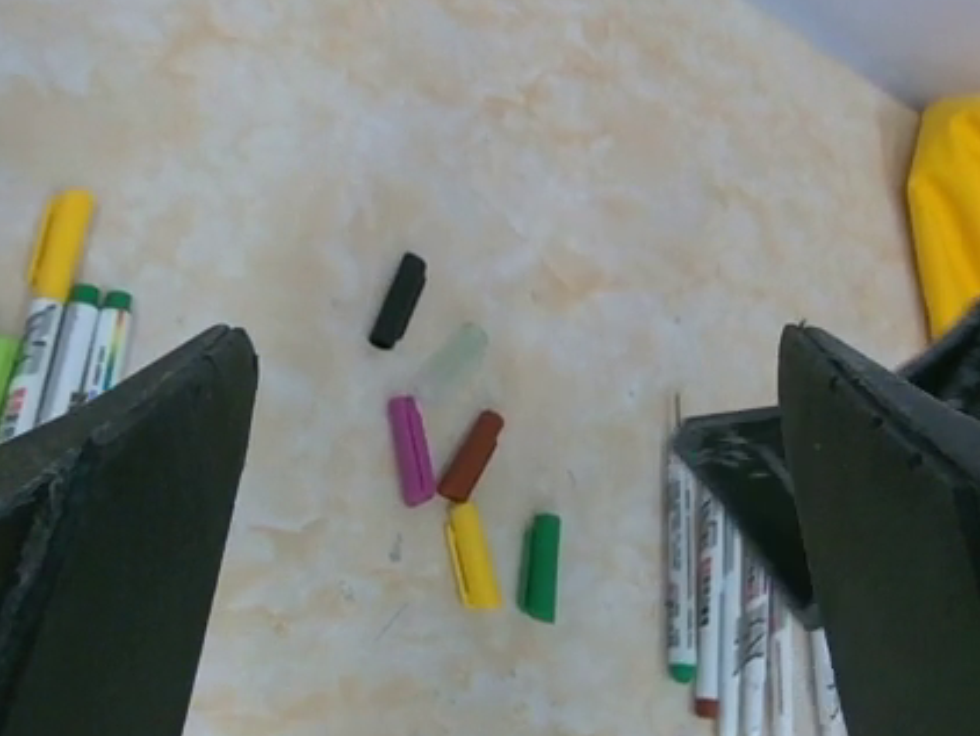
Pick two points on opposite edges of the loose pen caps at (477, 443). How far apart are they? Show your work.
Real size ≈ 4.1 cm
Edges: (447, 500), (494, 412)
Apparent size = √((494 - 447)² + (500 - 412)²) = 100 px
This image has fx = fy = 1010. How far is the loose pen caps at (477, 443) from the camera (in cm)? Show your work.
Distance from the camera = focal length · real size / apparent size = 1010 · 4.1 / 100 = 41.4 cm
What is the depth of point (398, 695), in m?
0.362
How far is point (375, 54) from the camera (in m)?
0.463
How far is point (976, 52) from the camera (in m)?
0.675
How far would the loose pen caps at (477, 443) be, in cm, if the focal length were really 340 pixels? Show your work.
Distance from the camera = focal length · real size / apparent size = 340 · 4.1 / 100 = 13.9 cm
